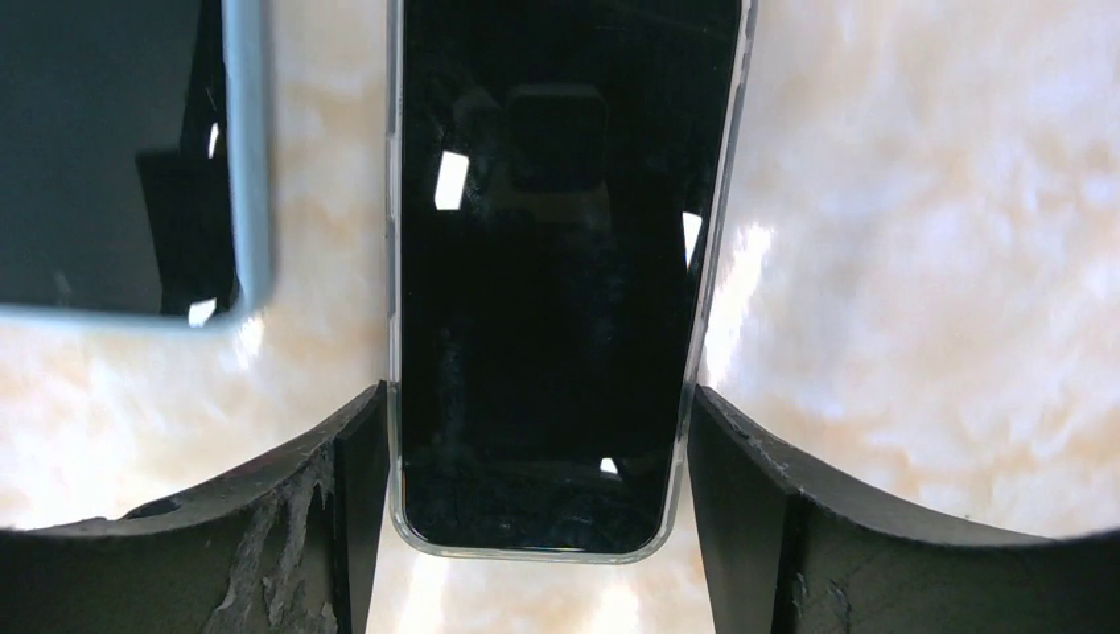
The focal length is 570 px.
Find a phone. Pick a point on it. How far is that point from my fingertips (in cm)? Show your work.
Where the fingertips would meet: at (545, 399), depth ~ 14.9 cm
Phone: at (565, 98), depth ~ 12.1 cm
Ahead = object depth - fingertip depth = 12.1 - 14.9 = -2.8 cm
Right of the fingertips ~ 0.5 cm
Down from the fingertips ~ -6.8 cm
Distance = sqrt(ahead**2 + right**2 + down**2) = sqrt((-2.8)**2 + 0.5**2 + (-6.8)**2) = 7.4 cm
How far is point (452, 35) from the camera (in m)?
0.117
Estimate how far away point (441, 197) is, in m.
0.126
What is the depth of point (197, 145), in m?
0.123
